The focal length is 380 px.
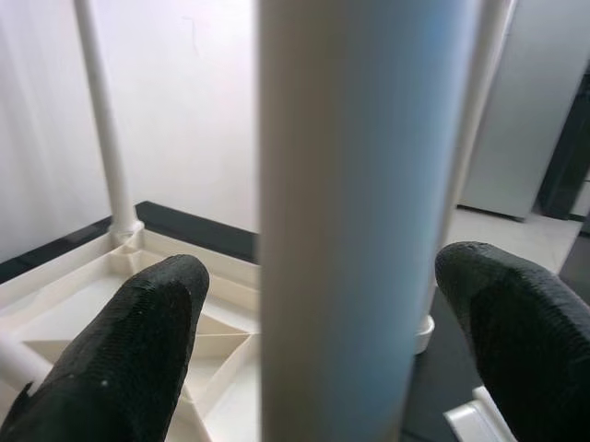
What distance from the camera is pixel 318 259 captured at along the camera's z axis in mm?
66

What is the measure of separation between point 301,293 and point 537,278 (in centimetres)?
4.3

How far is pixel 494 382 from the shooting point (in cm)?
7.3

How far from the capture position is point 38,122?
56.0cm

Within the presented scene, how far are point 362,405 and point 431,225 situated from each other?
0.040 metres

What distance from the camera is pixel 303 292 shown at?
69 millimetres

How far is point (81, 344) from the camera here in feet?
0.201

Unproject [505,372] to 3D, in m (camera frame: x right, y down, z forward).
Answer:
(0.039, 0.028, 0.069)

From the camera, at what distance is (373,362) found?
0.076 meters

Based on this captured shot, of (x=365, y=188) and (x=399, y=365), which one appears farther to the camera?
(x=399, y=365)

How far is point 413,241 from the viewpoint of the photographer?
7.5cm

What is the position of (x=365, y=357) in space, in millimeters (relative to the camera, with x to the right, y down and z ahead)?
(13, 28, 75)

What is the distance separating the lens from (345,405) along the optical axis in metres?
0.076

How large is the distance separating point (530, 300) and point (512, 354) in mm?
11

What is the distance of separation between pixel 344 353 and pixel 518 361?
0.031m

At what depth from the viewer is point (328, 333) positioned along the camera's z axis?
0.233 ft

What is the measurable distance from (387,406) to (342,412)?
0.039 feet

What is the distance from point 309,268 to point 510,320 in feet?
0.127

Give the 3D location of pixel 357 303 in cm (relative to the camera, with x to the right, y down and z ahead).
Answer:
(1.1, 1.6, 7.1)
